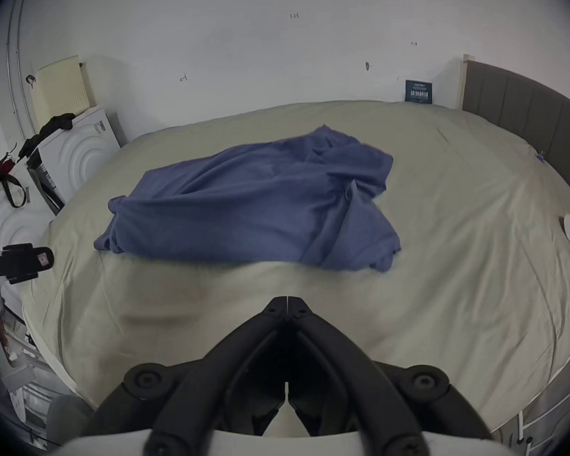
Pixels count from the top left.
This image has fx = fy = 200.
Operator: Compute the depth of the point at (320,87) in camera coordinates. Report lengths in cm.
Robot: Maybe 82.9 cm.
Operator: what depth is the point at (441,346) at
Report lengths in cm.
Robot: Around 14.0 cm.
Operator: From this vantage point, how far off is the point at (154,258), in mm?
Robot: Depth: 277 mm.
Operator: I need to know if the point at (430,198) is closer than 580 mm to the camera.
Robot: Yes.
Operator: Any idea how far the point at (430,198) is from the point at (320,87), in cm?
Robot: I get 85.3 cm.
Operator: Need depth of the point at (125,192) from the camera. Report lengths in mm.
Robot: It's roughly 456 mm from the lens.
